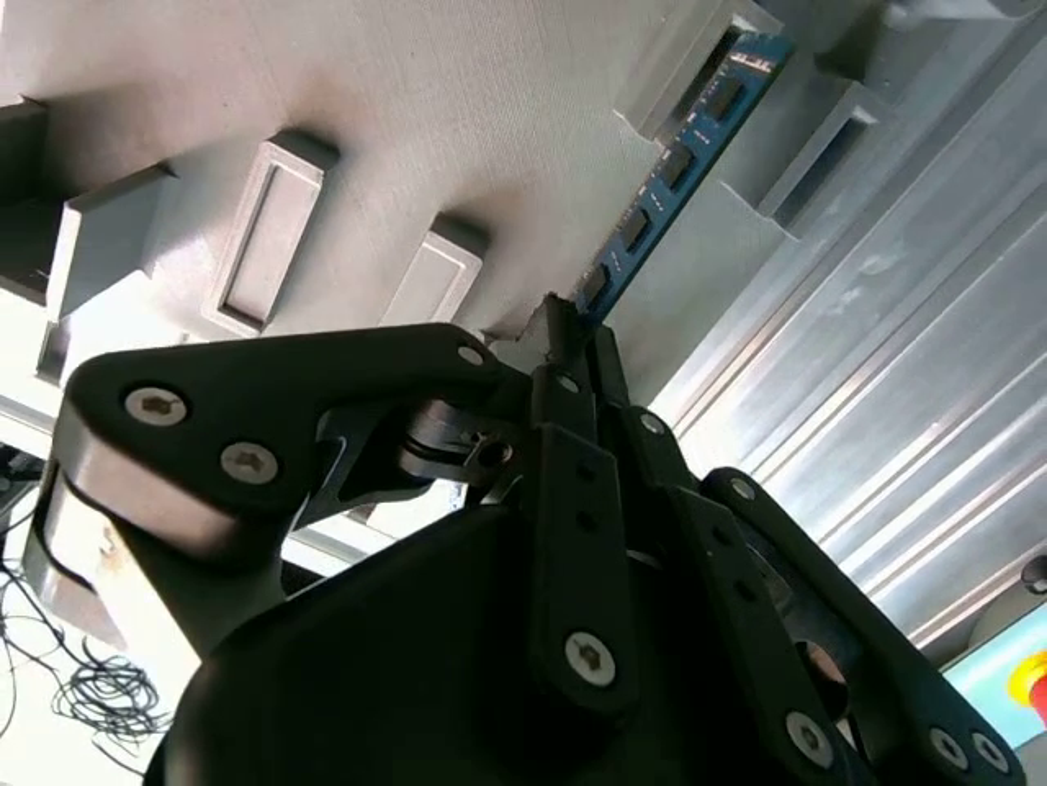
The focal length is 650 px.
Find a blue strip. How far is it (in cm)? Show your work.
Pixel: (754, 61)
Endpoints: (579, 310), (771, 37)
Apparent size = √((771 - 579)² + (310 - 37)²) = 334 px
Physical size ≈ 7.2 cm
Depth = focal length × physical size / apparent size = 650 × 7.2 / 334 = 14.0 cm
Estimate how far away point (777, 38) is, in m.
0.133
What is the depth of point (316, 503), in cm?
10.0
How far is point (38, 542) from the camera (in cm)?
8.2
